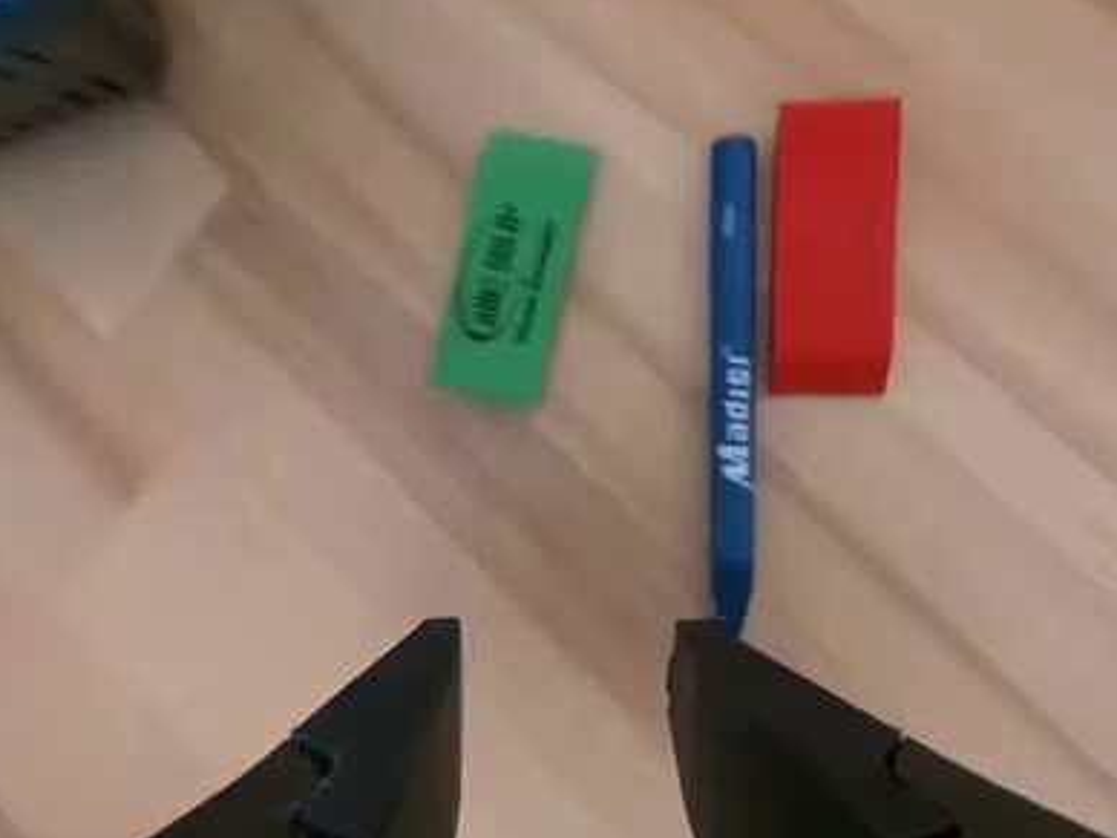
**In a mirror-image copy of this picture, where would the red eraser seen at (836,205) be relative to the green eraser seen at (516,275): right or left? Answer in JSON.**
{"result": "left"}

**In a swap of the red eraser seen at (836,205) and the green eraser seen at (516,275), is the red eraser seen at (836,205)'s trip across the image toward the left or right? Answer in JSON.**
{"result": "left"}

